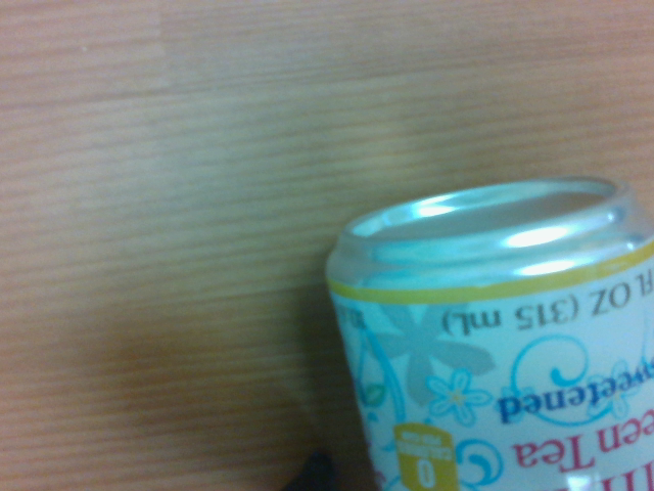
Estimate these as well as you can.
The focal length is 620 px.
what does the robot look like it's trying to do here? it seems to be reaching for a drink can, probably to pick it up.
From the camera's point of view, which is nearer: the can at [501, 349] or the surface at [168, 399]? The can at [501, 349] and the surface at [168, 399] differ in depth, and the closer of them is the can at [501, 349].
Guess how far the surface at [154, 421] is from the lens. The surface at [154, 421] appears at a camera distance of 11.1 centimeters.
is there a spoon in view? no, there's no spoon
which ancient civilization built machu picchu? the inca
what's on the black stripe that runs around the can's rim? the stripe is actually yellow, not black
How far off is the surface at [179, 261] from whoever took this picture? The surface at [179, 261] lies at roughly 10.8 centimeters from the camera.
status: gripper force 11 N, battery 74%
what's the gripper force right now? the gripper force is 11 N.
